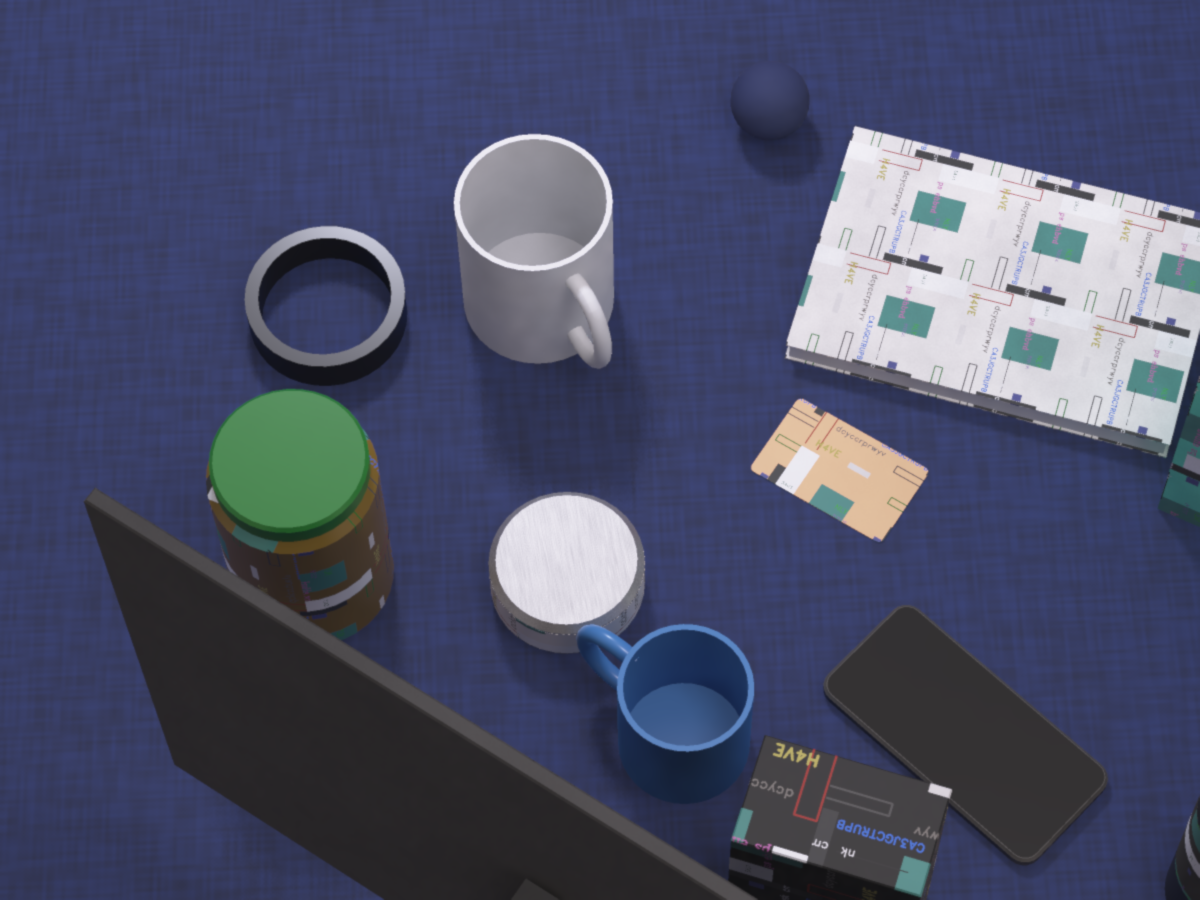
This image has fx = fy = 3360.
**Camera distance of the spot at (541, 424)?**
1.90 m

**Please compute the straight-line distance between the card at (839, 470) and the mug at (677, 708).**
0.17 m

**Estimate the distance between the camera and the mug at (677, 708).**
1.82 m

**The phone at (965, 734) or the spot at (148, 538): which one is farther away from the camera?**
the phone at (965, 734)

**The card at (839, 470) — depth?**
1.88 m

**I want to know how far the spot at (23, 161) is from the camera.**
1.98 m

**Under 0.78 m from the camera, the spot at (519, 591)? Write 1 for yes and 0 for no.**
0

